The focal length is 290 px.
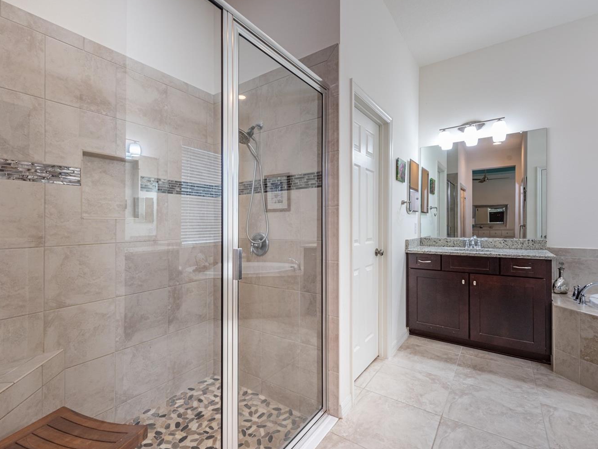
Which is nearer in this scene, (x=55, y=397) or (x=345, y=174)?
(x=55, y=397)

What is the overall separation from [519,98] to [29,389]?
4.12 m

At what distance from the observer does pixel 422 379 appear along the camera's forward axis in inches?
86.4

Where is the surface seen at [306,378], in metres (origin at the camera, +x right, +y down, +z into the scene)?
(0.05, 0.89, 1.70)

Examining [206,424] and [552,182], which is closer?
[206,424]

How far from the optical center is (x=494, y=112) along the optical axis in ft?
10.00

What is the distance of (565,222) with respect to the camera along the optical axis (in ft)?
8.80

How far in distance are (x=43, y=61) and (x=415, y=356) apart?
3093 millimetres

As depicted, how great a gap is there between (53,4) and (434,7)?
2704mm

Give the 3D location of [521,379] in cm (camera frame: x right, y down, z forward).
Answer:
(167, 116, 218)

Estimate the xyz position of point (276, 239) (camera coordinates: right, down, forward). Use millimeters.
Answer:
(-113, 75, 1500)

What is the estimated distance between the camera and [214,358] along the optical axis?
3.95 ft

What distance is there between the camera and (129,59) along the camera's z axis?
141 cm

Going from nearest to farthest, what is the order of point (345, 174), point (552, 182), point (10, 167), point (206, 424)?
point (10, 167), point (206, 424), point (345, 174), point (552, 182)

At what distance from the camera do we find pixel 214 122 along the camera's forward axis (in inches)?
47.6

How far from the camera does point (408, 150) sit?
308cm

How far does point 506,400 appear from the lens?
1.92 m

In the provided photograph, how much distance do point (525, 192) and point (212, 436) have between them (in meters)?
3.33

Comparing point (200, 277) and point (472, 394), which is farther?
point (472, 394)

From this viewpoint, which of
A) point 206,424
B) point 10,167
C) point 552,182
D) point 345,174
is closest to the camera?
point 10,167

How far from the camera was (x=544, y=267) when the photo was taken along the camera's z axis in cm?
237

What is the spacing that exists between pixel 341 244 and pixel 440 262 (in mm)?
1540

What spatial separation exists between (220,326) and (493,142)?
3276mm
